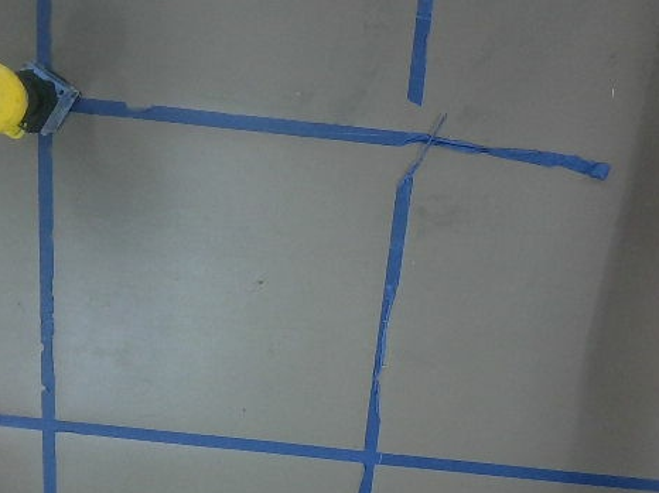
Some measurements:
1. Checking: how far is pixel (x=325, y=410) from my camera right now, in centimeters?
The camera depth at pixel (x=325, y=410) is 47.7 cm.
2. I'm wondering how far pixel (x=311, y=163) is from pixel (x=325, y=410). I need it in centimeters.
The distance of pixel (x=325, y=410) from pixel (x=311, y=163) is about 17.9 cm.
3. What's the depth of pixel (x=65, y=359) in this frame, in centimeters?
Pixel (x=65, y=359) has a depth from the camera of 48.1 cm.
